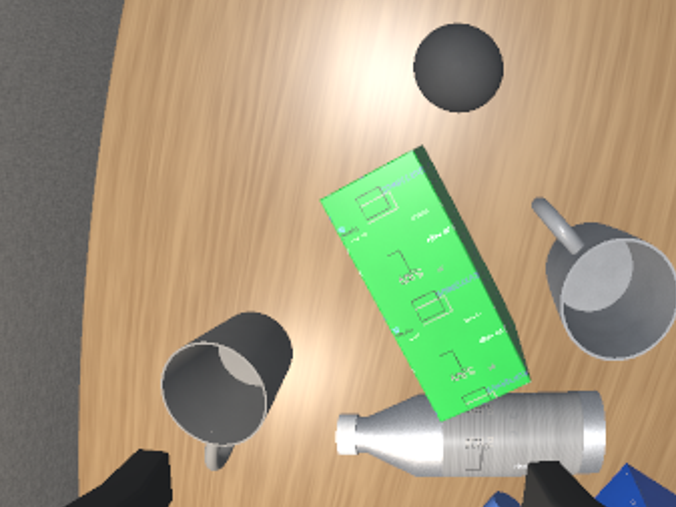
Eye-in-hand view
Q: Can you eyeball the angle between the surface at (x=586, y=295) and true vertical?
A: 90 deg
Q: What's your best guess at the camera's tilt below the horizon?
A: 74 deg
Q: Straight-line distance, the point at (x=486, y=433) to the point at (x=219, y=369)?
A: 20 cm
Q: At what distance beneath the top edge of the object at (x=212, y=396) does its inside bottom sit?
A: 9 cm
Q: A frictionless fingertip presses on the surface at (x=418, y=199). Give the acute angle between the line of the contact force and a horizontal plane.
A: 90 deg
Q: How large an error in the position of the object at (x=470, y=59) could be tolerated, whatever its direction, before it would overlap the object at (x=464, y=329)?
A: 3 cm
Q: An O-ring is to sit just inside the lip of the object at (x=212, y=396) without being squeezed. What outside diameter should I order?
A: 7 cm
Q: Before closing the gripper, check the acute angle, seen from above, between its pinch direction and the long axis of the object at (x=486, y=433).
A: 4 deg
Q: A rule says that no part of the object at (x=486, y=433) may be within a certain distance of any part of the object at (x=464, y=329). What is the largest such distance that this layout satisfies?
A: 2 cm
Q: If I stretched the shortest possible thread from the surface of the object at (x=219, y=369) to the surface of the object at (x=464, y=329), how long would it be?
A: 9 cm
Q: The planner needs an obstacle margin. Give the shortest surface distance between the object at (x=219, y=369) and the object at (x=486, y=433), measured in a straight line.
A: 5 cm
